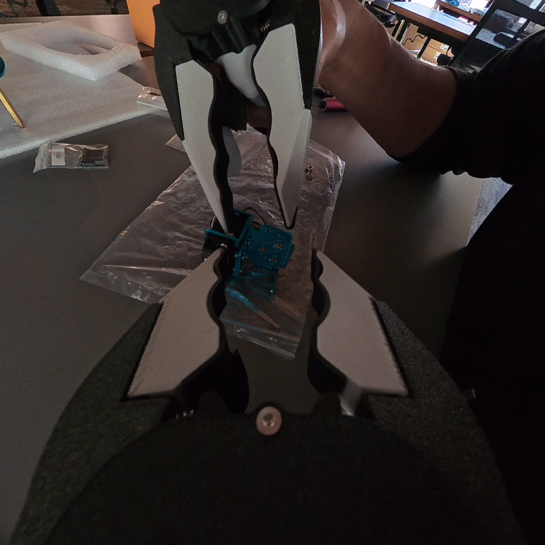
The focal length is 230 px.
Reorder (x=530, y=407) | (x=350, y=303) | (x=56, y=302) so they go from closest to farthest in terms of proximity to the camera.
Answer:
(x=350, y=303) → (x=530, y=407) → (x=56, y=302)

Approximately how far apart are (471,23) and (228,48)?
13.040 feet

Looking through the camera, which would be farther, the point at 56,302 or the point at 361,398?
the point at 56,302

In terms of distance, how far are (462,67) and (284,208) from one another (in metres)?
2.38

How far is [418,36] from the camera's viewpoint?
3.23 m

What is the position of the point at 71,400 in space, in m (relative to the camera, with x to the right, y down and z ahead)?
(-0.054, 0.034, 0.061)

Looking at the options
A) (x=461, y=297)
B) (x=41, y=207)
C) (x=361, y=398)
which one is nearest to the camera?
(x=361, y=398)

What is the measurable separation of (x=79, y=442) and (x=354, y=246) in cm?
25.2

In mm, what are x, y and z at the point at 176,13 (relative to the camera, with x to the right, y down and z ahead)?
(-53, -144, 127)

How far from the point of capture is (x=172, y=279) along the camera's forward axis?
0.19m

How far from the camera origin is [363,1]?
6.221 feet

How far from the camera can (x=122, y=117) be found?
28.4 centimetres

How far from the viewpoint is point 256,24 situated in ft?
0.41

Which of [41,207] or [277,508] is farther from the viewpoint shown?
[41,207]

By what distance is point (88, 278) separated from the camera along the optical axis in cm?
17.6

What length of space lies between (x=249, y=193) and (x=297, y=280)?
0.396 feet

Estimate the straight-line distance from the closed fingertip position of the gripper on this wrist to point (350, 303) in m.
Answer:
0.07

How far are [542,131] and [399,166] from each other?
155mm

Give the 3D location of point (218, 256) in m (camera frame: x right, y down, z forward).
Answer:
(-0.029, -0.009, 0.124)

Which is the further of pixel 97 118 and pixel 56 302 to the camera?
pixel 97 118

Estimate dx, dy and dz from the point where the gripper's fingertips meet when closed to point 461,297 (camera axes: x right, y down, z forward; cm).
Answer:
(19.2, 4.0, 8.1)

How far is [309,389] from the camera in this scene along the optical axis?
0.17m

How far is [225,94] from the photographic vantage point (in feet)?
0.47

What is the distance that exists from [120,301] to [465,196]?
0.48 meters

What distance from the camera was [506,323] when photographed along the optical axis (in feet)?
0.54

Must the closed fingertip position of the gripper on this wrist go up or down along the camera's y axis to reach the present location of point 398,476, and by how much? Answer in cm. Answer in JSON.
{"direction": "down", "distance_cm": 5.3}

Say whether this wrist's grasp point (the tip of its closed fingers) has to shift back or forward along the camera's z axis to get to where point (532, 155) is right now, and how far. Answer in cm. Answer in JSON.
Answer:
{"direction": "forward", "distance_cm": 9.2}
